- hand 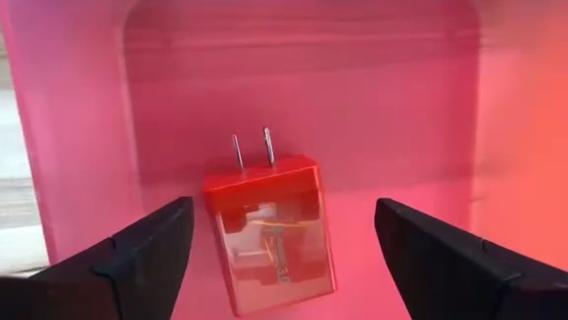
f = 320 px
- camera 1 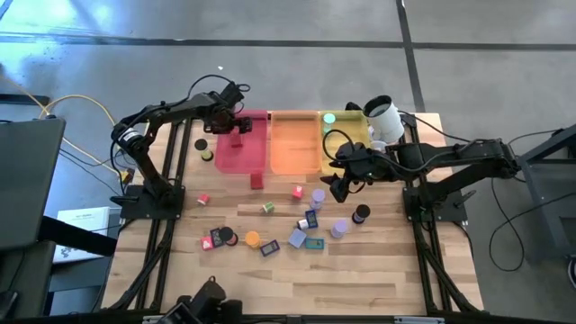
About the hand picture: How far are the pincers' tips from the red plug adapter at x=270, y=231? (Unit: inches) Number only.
0.7
